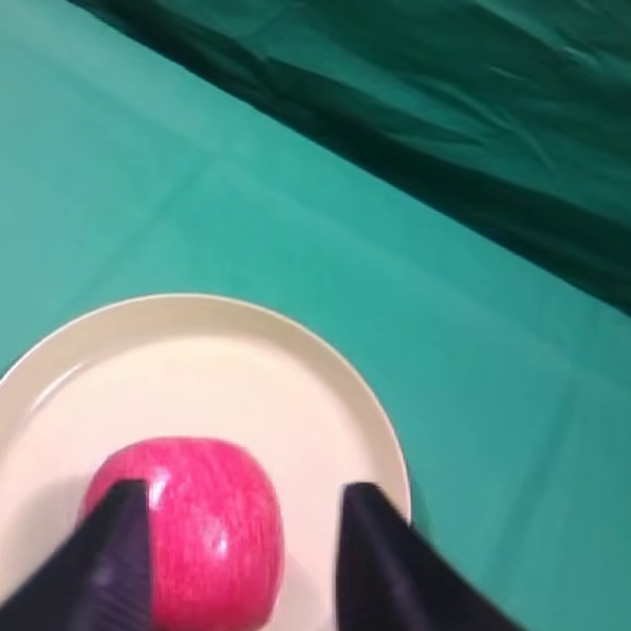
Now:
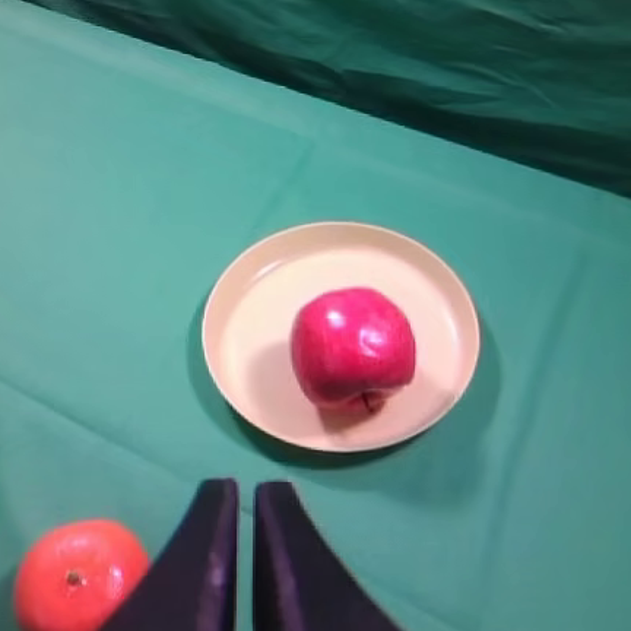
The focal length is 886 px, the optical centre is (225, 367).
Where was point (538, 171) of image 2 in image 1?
[515, 256]
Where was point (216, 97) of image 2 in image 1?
[78, 62]
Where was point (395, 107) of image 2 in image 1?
[331, 125]
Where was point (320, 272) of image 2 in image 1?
[180, 367]
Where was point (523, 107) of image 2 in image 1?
[512, 162]
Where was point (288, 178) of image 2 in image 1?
[160, 207]
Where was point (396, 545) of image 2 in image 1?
out of view
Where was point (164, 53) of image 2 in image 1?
out of view
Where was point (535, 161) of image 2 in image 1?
[513, 240]
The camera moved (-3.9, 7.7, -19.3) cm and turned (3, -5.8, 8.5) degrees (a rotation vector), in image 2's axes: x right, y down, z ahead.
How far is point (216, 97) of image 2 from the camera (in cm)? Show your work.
Same point in image 1: (78, 62)
Lens distortion: small
With the camera's turn undone = (78, 62) rotated by (-3, 5.8, -8.5) degrees = (132, 134)
Disparity in x = 132 - 216 = -84 px
Pixels from centre = 132 - 225 = -93 px
Depth = (focal length * move right - pixels from centre * move ahead) / disparity = (886 * (-3.9) - (-93) * (-19.3)) / (-84) = (-3455.4 - 1794.9) / (-84) = -5250.3 / (-84) = 62.5 cm
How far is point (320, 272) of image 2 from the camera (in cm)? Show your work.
Same point in image 1: (180, 367)
Lens distortion: small
With the camera's turn undone = (180, 367) rotated by (-3, 5.8, -8.5) degrees = (273, 413)
Disparity in y = 413 - 272 = 141 px
Pixels from centre = 413 - 367 = 46 px
Depth = (focal length * move down - pixels from centre * move ahead) / disparity = (886 * 7.7 - 46 * (-19.3)) / 141 = (6822.2 - (-887.8)) / 141 = 7710 / 141 = 54.7 cm
